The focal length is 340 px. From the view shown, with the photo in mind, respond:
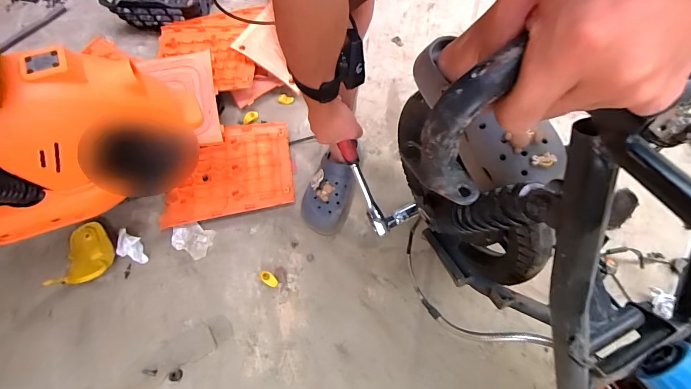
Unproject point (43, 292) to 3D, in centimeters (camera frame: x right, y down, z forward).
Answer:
(-67.0, 21.8, 76.5)

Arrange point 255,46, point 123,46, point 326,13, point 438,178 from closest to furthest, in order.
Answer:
point 438,178, point 326,13, point 255,46, point 123,46

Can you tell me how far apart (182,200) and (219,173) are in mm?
111

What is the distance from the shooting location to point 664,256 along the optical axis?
77.6 centimetres

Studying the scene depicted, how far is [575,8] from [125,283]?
91.3 cm

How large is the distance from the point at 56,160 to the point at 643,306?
0.908 meters

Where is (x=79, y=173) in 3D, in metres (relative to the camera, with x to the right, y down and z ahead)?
(-0.461, -0.037, 0.596)

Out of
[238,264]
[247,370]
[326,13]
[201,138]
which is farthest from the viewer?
[201,138]

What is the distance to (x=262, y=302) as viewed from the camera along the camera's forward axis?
75.2 cm

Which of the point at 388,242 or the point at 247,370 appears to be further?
the point at 388,242

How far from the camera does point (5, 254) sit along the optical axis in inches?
31.19

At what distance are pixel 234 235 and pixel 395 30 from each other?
2.715ft

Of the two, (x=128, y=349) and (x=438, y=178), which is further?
(x=128, y=349)

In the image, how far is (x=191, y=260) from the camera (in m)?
0.802

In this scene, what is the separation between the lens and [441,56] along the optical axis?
47.5 centimetres

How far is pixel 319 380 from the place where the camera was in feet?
2.223

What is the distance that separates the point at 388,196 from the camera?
0.859 metres

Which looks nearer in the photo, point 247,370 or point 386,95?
point 247,370

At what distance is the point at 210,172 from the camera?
890 mm

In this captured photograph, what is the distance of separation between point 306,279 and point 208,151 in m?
0.431

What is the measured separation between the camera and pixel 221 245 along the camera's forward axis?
0.815 m

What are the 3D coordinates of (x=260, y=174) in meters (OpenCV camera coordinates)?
(-0.220, -0.051, 0.892)

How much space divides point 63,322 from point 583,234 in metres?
0.951
